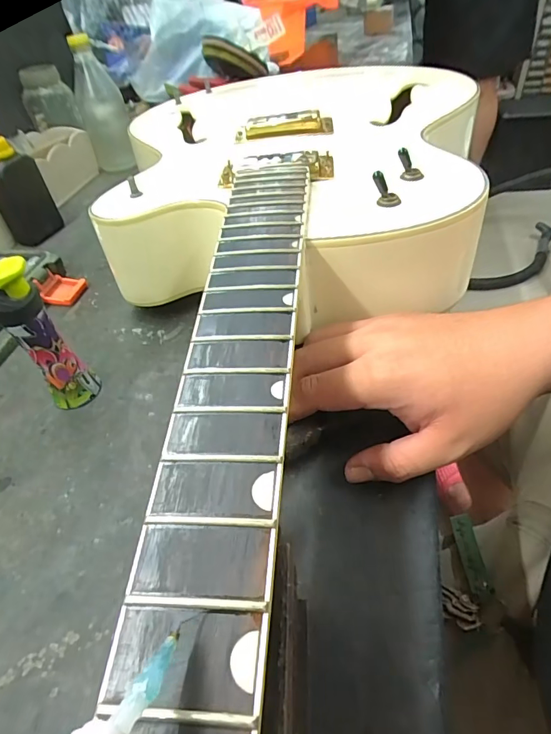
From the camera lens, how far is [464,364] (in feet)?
0.79

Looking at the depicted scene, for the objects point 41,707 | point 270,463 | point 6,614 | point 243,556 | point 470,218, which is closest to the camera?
point 243,556

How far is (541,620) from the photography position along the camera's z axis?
13.17 inches

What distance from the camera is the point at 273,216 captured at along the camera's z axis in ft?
1.17

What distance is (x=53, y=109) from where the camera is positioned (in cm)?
66.5

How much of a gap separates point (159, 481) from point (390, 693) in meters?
0.15

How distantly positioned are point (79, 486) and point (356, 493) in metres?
0.18

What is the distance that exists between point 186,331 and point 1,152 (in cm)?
32.4

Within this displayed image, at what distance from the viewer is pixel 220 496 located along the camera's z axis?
160 millimetres

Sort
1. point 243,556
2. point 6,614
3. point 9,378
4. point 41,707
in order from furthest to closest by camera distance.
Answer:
point 9,378 > point 6,614 > point 41,707 > point 243,556

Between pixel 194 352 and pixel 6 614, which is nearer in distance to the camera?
pixel 194 352

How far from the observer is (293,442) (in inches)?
10.73

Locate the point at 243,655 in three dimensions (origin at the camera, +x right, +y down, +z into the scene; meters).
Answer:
(-0.009, 0.084, 0.126)

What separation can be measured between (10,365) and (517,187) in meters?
1.99

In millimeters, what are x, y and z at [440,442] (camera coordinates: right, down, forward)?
(93, 43, 243)

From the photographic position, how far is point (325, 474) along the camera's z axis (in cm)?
27.8

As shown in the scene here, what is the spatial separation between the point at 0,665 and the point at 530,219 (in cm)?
205.9

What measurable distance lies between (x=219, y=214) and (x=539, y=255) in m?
1.62

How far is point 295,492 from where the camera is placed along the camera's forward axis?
273mm

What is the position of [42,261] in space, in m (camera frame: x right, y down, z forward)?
(-0.245, -0.111, 0.456)

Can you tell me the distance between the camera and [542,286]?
1555 mm

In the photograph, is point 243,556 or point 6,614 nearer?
point 243,556

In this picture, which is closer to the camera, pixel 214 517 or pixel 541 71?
pixel 214 517
